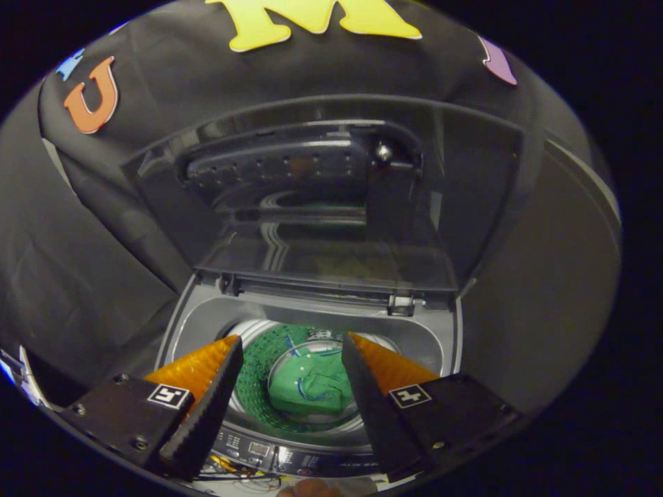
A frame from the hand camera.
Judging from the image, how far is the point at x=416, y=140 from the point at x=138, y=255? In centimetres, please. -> About 104.3 cm
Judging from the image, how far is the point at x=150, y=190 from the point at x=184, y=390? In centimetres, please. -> About 22.6 cm
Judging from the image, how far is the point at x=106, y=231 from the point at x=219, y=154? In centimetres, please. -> About 85.2 cm
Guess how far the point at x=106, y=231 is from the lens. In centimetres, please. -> About 51.7 cm
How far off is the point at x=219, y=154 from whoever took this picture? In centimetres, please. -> About 14.7 cm
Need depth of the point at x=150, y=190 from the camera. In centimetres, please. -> About 17.2 cm
